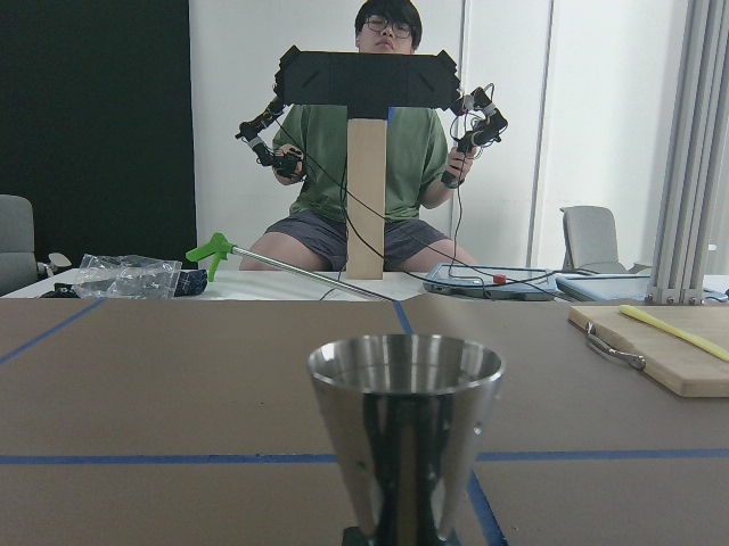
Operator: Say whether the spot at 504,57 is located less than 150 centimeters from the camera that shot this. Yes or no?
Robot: No
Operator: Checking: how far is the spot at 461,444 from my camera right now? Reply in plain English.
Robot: Looks like 14.5 centimeters.
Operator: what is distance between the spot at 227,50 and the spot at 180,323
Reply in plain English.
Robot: Close to 215.4 centimeters.
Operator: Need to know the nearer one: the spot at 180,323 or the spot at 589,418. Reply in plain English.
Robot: The spot at 589,418 is the nearer one.
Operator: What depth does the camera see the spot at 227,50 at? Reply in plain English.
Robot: The spot at 227,50 sits about 243.8 centimeters away.
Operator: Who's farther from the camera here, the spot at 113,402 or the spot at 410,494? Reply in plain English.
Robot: the spot at 113,402
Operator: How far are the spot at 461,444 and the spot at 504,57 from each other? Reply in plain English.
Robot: approx 271.1 centimeters
